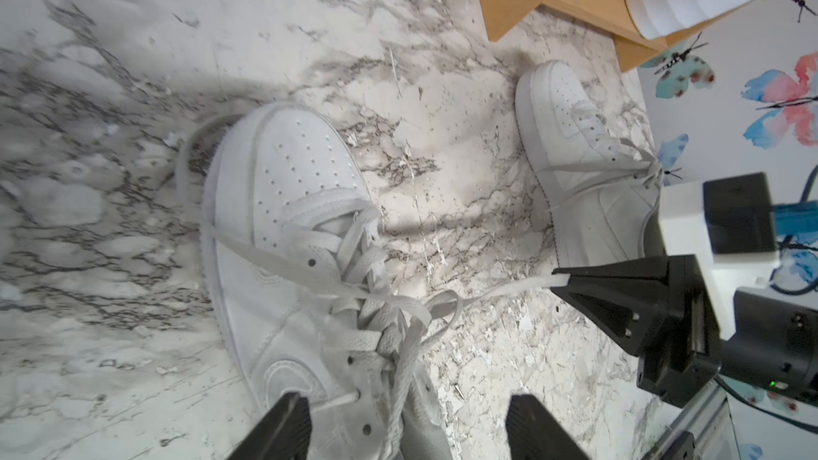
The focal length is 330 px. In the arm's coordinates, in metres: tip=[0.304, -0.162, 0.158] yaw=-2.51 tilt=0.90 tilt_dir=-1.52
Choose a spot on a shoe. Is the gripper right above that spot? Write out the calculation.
Shoe: pixel (291, 233)
Going straight down, the gripper lands at: (321, 373)
Error right in the picture ≈ -0.014 m
Error up in the picture ≈ 0.064 m
Picture right, in the arm's axes = (cos(yaw), sin(yaw)) = (cos(-2.51), sin(-2.51)) = (-0.807, -0.590)
Picture up, in the arm's axes = (-sin(yaw), cos(yaw)) = (0.590, -0.807)
Move = error right × picture right + error up × picture up = -0.014 × (-0.807, -0.590) + 0.064 × (0.590, -0.807) = (0.049, -0.043) m
New position = tip + move = (0.304, -0.162) + (0.049, -0.043) = (0.353, -0.205) m
Distance to move = √(0.049² + (-0.043)²) = 0.065 m
Lined up (within 0.02 m)? 0.065 ≥ 0.02, so no
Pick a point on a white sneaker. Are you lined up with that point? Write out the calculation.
White sneaker: pixel (598, 184)
Going straight down, the gripper lands at: (321, 373)
Error right in the picture ≈ 0.290 m
Error up in the picture ≈ 0.146 m
Picture right, in the arm's axes = (cos(yaw), sin(yaw)) = (cos(-2.51), sin(-2.51)) = (-0.807, -0.590)
Picture up, in the arm's axes = (-sin(yaw), cos(yaw)) = (0.590, -0.807)
Move = error right × picture right + error up × picture up = 0.290 × (-0.807, -0.590) + 0.146 × (0.590, -0.807) = (-0.148, -0.289) m
New position = tip + move = (0.304, -0.162) + (-0.148, -0.289) = (0.156, -0.451) m
Distance to move = √((-0.148)² + (-0.289)²) = 0.325 m
Lined up (within 0.02 m)? 0.325 ≥ 0.02, so no
